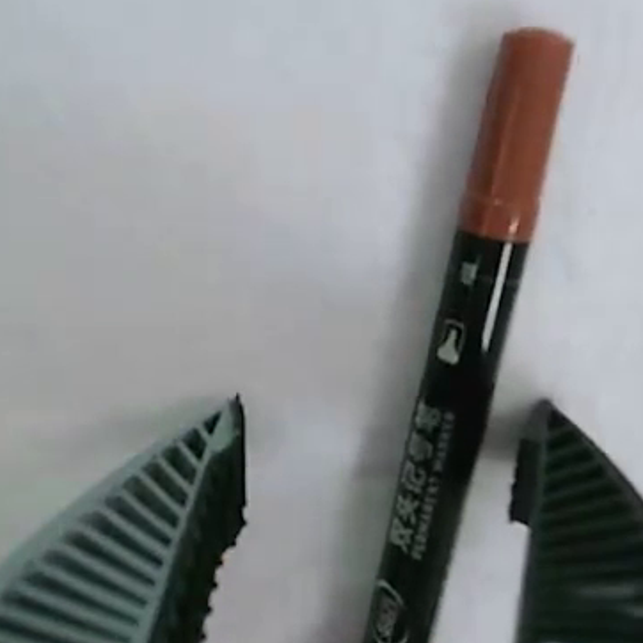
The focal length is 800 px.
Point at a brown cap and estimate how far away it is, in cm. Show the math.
Location: (531, 68)
Edge pixels: (493, 237), (542, 29)
Span in pixels = √((542 - 493)² + (237 - 29)²) = 214 px
Real span ≈ 2.9 cm
Depth = focal length · real span / span in pixels = 800 · 2.9 / 214 = 10.8 cm
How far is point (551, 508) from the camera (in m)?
0.102
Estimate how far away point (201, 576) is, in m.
0.103
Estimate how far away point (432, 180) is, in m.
0.122
